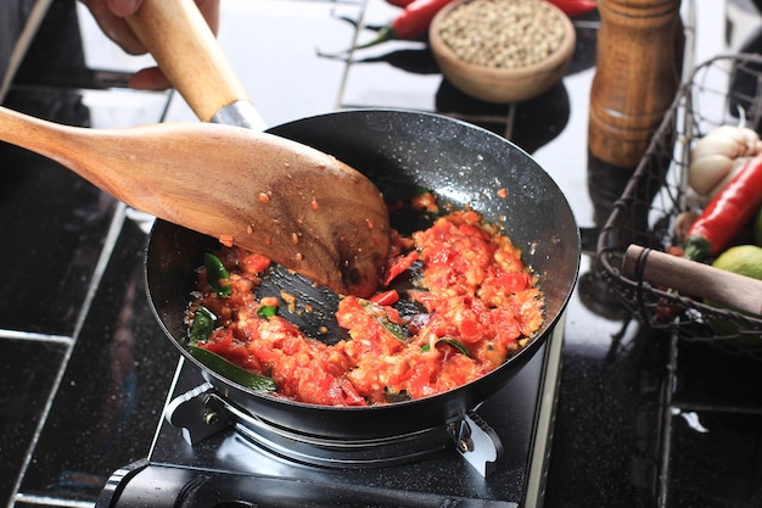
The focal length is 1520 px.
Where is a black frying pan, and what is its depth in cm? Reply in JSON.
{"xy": [398, 168], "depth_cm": 85.1}
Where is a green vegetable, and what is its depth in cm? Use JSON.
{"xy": [233, 370], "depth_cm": 72.4}
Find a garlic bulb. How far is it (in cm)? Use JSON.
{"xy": [721, 157], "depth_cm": 86.0}
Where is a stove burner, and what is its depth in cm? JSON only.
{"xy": [331, 451], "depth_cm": 73.0}
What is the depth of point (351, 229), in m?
0.777
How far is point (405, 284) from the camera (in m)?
0.800
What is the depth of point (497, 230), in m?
0.827
